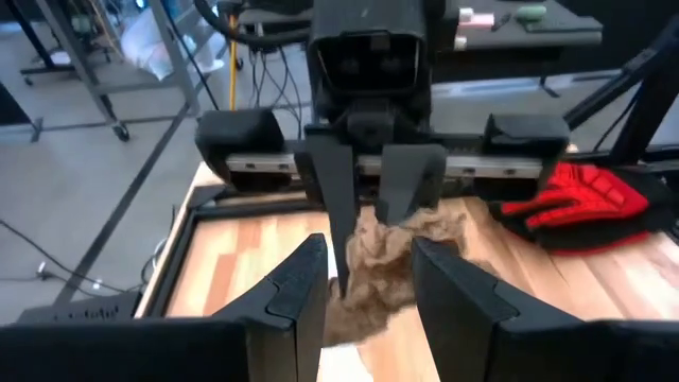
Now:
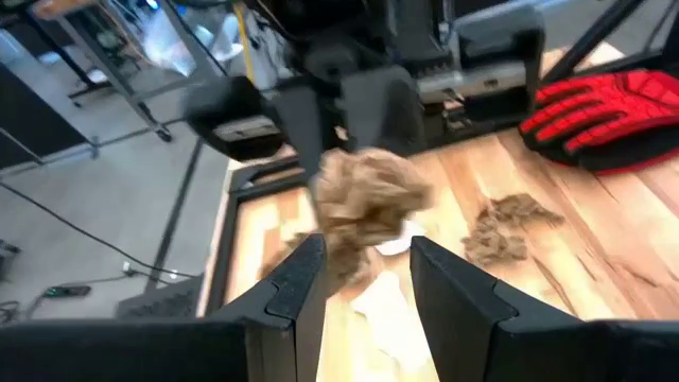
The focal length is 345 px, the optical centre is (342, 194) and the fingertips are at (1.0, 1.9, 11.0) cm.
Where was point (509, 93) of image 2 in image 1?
[518, 180]
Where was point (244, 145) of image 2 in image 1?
[248, 177]
